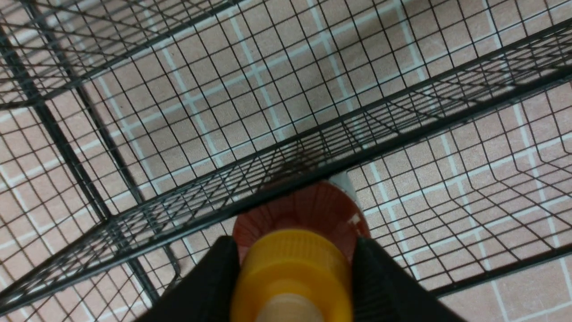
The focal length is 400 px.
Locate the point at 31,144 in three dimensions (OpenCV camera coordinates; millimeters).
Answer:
(-172, -14, 272)

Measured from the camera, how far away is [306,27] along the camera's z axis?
246 mm

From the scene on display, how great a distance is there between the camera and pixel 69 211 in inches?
11.05

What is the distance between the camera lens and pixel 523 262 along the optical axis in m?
0.156

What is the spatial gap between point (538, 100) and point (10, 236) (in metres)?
0.368

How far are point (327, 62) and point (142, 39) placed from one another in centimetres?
11.5

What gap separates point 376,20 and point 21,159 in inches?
9.87

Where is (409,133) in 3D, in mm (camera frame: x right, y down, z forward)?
(34, -9, 114)

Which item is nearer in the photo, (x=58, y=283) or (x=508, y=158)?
(x=58, y=283)

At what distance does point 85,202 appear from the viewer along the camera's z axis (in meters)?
0.280

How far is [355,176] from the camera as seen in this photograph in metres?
0.268

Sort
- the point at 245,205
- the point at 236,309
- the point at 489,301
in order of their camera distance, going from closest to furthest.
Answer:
1. the point at 236,309
2. the point at 245,205
3. the point at 489,301

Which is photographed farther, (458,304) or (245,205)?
(458,304)

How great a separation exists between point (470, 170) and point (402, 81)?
0.244 feet

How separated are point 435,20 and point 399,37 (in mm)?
22

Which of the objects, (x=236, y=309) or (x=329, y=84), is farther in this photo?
(x=329, y=84)

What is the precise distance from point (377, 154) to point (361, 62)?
0.151 meters

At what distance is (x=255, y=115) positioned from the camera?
0.259 m

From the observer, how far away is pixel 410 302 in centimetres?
8.0

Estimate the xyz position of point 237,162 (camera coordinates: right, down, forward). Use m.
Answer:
(-0.033, -0.002, 0.265)

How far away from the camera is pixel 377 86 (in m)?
0.253

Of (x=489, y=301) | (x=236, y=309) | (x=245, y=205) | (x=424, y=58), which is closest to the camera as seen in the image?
(x=236, y=309)

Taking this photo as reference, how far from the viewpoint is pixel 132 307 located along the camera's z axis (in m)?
0.298
